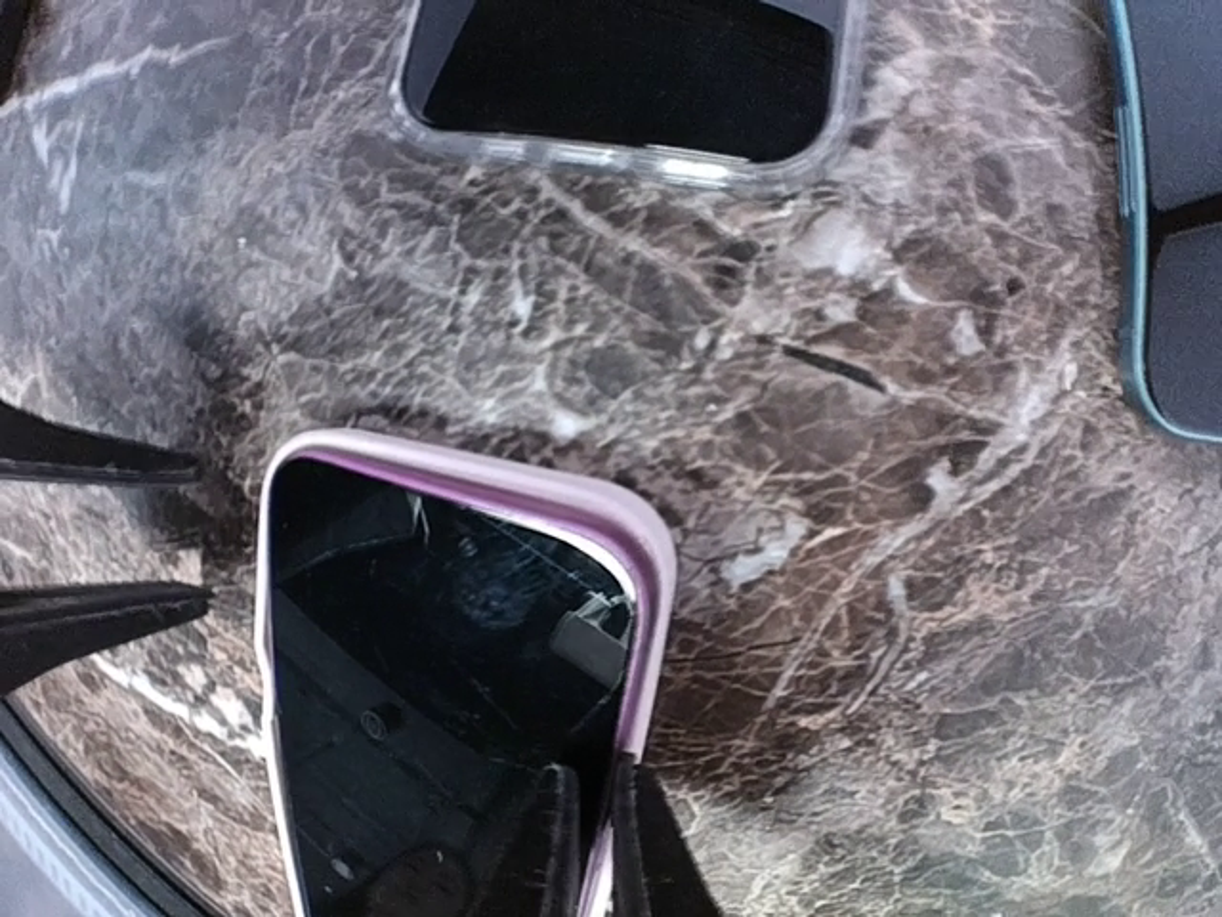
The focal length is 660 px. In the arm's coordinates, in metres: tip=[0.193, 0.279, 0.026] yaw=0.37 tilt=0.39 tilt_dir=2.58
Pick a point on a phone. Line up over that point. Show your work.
Phone: at (464, 610)
Where the gripper would land: (596, 791)
Offset right in the image ≈ -0.021 m
Offset up in the image ≈ 0.029 m
Image right, in the arm's axes = (cos(yaw), sin(yaw)) = (cos(0.37), sin(0.37)) = (0.932, 0.362)
Image up, in the arm's axes = (-sin(yaw), cos(yaw)) = (-0.362, 0.932)
Move = offset right · image right + offset up · image up = -0.021 · (0.932, 0.362) + 0.029 · (-0.362, 0.932) = (-0.030, 0.019) m
New position = tip + move = (0.193, 0.279) + (-0.030, 0.019) = (0.163, 0.298) m
Length of the move = √((-0.030)² + 0.019²) = 0.036 m
Already lined up (within 0.02 m)? 0.036 ≥ 0.02, so no
